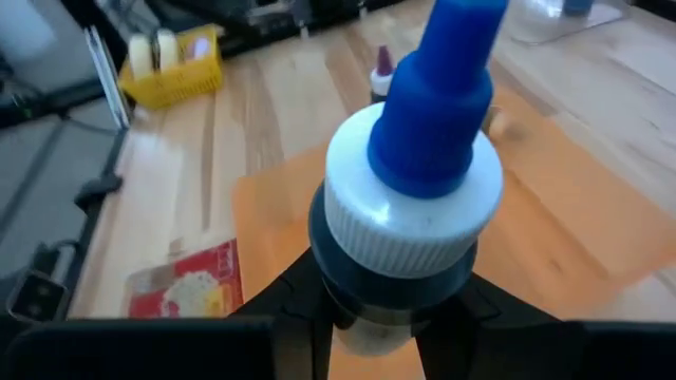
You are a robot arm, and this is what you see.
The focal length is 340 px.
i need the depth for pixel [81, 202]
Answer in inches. 17.0 inches.
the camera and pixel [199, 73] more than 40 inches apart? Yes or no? No.
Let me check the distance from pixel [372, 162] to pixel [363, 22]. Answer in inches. 24.1 inches.
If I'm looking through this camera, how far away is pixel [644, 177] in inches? 11.3 inches.
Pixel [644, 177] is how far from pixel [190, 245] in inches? 16.6 inches.
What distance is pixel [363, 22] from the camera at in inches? 23.1 inches.
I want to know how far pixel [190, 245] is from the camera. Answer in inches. 13.7 inches.
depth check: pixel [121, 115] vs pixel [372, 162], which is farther Pixel [121, 115].
